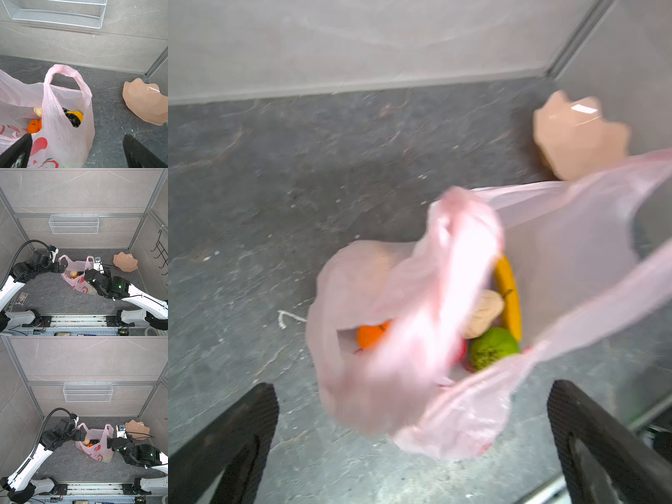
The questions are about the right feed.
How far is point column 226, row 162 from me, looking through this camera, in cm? 45.2 centimetres from the camera.
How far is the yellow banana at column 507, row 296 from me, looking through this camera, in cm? 44.3 centimetres from the camera.
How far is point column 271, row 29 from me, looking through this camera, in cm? 44.0 centimetres from the camera.
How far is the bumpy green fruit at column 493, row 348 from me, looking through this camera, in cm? 40.3 centimetres from the camera.
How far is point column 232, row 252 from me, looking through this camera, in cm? 41.3 centimetres from the camera.
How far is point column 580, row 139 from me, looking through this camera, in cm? 66.5 centimetres from the camera.
